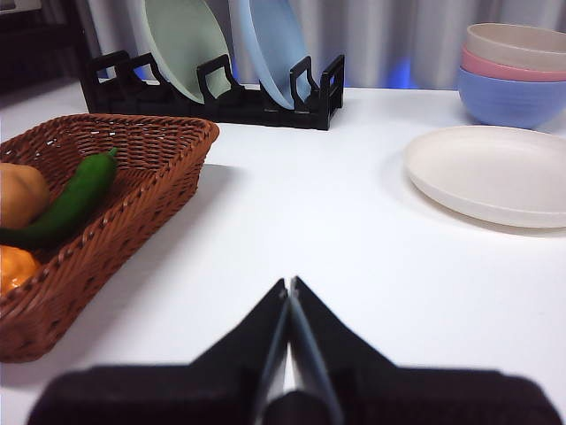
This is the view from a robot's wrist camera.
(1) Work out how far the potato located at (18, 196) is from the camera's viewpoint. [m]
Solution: around 0.302 m
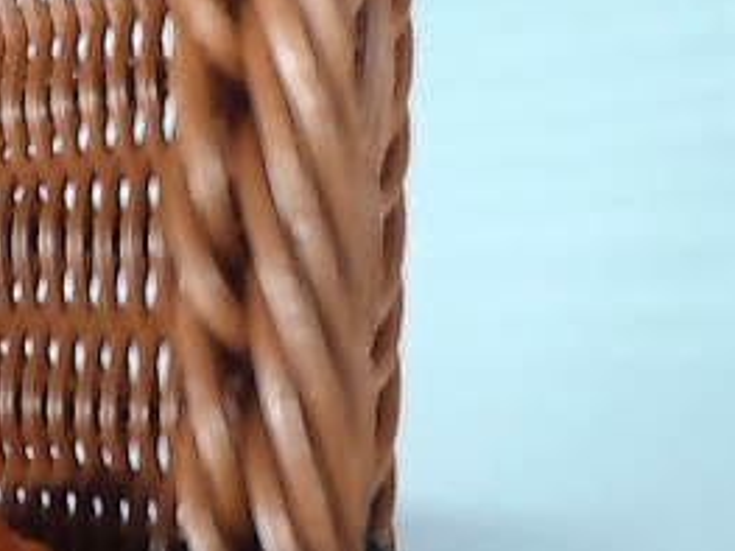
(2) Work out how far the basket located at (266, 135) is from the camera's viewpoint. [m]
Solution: around 0.093 m
